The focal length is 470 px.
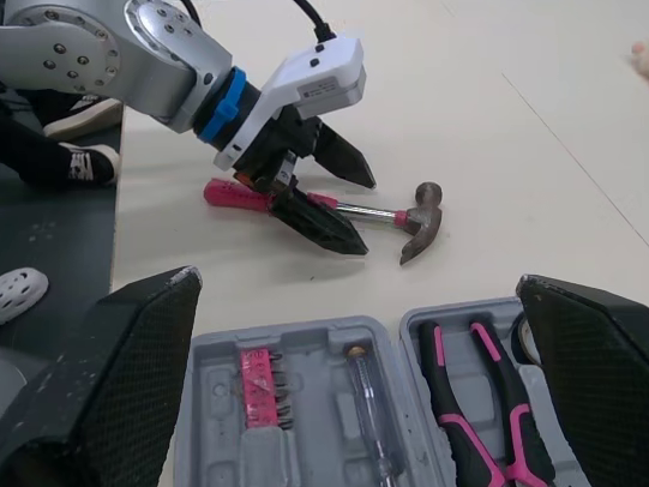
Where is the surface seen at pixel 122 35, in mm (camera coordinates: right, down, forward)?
(-106, -109, 247)

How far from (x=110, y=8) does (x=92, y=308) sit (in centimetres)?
23.3

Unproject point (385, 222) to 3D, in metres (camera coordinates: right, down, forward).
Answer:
(0.045, -0.015, 0.347)

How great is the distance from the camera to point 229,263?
326 millimetres

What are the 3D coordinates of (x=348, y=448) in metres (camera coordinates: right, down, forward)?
(0.012, 0.104, 0.236)

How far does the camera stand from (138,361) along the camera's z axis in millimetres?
68

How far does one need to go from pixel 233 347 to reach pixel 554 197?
0.282m

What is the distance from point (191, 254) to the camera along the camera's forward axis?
33.1 centimetres

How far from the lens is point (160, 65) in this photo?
0.261 meters

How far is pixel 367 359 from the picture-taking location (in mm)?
266

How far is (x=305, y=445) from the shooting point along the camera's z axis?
23.6cm

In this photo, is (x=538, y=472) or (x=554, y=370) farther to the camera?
(x=538, y=472)

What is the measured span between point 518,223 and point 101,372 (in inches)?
13.71

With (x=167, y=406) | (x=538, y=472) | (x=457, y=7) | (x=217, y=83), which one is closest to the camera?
(x=167, y=406)

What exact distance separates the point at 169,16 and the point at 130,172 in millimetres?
155

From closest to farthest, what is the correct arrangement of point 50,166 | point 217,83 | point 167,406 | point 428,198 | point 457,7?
point 167,406
point 217,83
point 428,198
point 457,7
point 50,166

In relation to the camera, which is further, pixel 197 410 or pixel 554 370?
pixel 197 410

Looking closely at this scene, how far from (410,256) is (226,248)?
5.10 inches

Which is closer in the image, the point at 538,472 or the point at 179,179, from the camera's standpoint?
the point at 538,472

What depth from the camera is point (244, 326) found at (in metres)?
0.292

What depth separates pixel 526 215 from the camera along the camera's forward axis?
36.4 centimetres

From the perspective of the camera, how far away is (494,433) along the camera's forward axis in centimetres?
24.2

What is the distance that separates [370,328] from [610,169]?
28.5 centimetres
